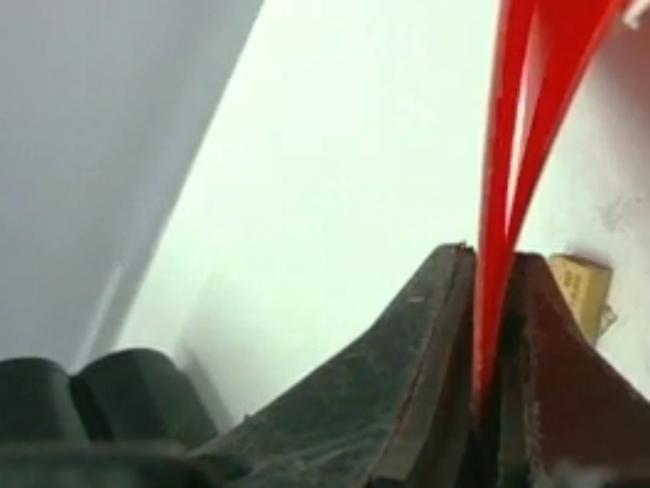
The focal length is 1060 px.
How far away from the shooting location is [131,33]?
1.975ft

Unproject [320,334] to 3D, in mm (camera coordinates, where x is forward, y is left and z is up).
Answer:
(524, 0, -43)

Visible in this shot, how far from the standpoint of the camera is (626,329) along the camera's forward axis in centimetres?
36.9

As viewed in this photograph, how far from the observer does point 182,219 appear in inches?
25.36

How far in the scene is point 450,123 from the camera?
1.477 ft

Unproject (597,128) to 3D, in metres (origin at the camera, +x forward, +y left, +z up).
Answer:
(0.380, -0.101, 0.042)

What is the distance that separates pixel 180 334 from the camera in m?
0.647

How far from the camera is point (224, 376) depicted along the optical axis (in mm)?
604

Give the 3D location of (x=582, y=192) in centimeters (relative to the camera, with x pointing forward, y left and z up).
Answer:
(38.7, -9.6, 1.9)

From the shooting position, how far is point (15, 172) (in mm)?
638

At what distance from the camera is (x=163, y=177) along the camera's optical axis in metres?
0.674

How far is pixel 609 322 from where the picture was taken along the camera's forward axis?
0.377 metres
